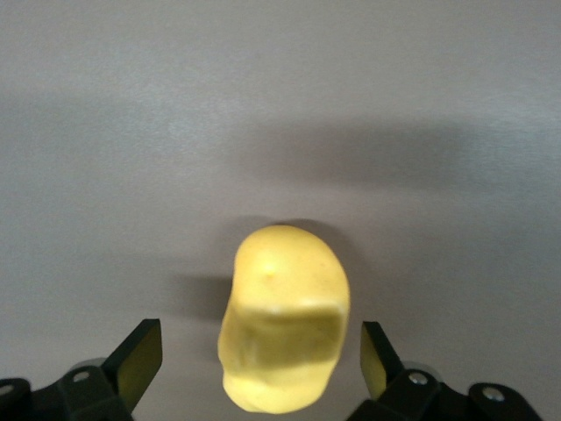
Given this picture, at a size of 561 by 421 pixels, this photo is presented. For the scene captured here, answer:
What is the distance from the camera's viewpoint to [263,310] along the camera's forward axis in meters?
0.135

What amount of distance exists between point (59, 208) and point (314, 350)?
0.152 m

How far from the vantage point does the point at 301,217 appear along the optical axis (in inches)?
6.78

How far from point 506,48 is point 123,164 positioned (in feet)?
0.620

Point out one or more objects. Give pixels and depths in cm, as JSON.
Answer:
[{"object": "potato", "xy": [286, 317], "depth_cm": 13.5}]

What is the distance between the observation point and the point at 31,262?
18.9 centimetres

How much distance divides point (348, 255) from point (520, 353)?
10.6 centimetres

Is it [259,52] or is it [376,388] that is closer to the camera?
[376,388]

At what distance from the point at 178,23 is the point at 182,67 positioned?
0.065 ft

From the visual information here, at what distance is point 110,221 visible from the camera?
0.593 feet

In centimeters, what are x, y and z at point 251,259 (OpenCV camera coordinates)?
(-1.4, 1.9, 14.6)

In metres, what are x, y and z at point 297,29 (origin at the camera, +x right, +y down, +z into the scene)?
(0.007, -0.085, 0.155)

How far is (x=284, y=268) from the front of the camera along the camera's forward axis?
0.141 meters

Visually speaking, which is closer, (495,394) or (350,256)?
(495,394)

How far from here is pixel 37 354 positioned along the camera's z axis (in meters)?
0.202

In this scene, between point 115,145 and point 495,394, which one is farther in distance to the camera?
point 115,145

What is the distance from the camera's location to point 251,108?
0.163 metres

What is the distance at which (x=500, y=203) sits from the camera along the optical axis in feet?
0.536
